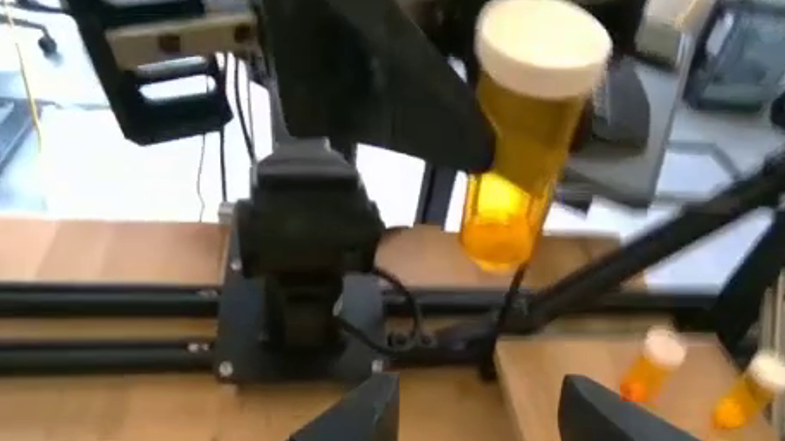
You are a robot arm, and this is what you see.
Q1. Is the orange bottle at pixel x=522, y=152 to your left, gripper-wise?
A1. No

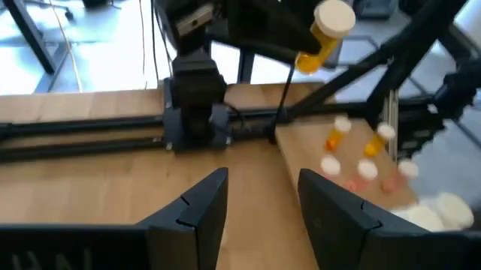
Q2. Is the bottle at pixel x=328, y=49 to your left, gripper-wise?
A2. No

